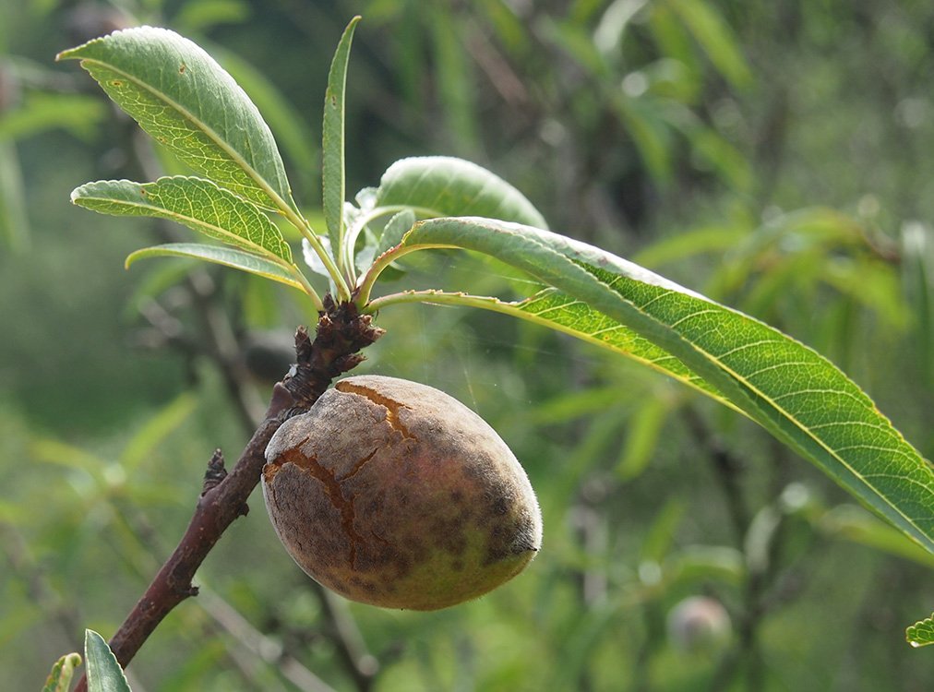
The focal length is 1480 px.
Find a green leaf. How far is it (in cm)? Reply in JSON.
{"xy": [336, 140], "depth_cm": 21.0}
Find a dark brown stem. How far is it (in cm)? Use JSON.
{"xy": [246, 468], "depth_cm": 19.9}
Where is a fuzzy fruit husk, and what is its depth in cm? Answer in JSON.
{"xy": [399, 496], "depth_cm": 19.2}
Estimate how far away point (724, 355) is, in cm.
18.1
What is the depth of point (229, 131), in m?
0.20
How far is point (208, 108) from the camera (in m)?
0.20
